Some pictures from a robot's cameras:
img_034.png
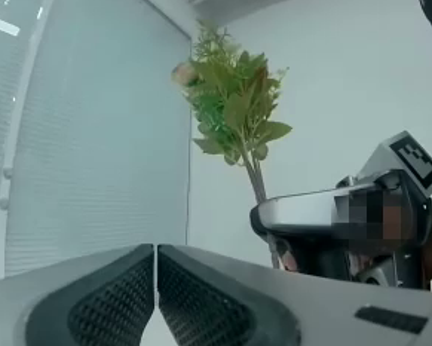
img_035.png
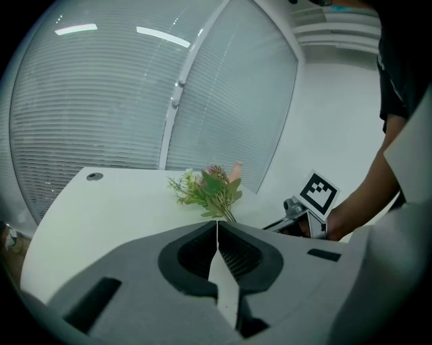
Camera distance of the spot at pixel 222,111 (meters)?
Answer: 0.55
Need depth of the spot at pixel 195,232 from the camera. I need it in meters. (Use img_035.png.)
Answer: 0.08
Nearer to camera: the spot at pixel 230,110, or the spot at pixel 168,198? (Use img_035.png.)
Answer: spot at pixel 168,198
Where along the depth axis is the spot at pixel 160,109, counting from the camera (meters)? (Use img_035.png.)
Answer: 0.39
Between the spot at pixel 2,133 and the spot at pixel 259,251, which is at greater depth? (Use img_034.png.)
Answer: spot at pixel 259,251
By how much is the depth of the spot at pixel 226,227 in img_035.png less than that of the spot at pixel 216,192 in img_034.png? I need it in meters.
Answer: 1.31
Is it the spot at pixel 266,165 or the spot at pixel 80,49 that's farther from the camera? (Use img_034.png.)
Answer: spot at pixel 266,165
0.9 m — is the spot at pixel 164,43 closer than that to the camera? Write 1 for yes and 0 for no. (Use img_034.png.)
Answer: 0
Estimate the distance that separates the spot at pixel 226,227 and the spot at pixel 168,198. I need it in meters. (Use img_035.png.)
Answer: 0.29
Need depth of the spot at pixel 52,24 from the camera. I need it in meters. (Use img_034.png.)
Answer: 0.62
